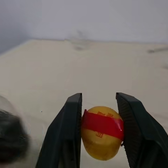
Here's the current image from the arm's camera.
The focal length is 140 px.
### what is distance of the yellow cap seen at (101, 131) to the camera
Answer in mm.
75 millimeters

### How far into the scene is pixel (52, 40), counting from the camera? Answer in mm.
835 millimeters

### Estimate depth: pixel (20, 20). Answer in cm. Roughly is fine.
86 centimeters

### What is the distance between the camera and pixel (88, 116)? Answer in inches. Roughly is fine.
3 inches

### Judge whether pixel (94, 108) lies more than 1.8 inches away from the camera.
yes

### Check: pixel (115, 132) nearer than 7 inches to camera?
yes

